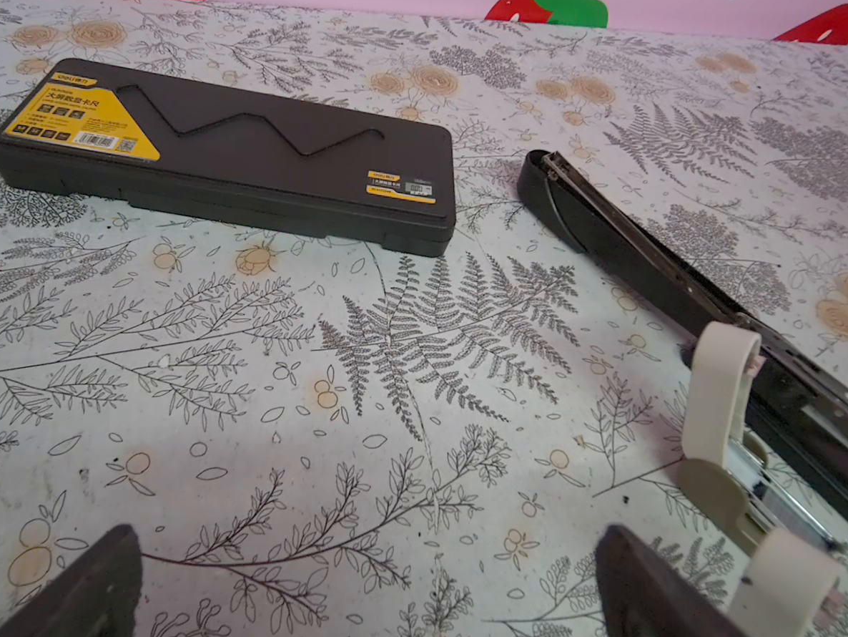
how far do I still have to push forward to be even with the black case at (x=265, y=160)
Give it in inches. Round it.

8 in

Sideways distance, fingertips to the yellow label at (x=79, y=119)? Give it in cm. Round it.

Left 16 cm

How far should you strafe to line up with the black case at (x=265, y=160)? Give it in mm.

Left 56 mm

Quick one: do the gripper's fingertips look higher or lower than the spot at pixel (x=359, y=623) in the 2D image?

Higher

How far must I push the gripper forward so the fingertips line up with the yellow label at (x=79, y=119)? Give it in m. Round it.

0.21 m

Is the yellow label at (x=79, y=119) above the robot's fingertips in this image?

Yes

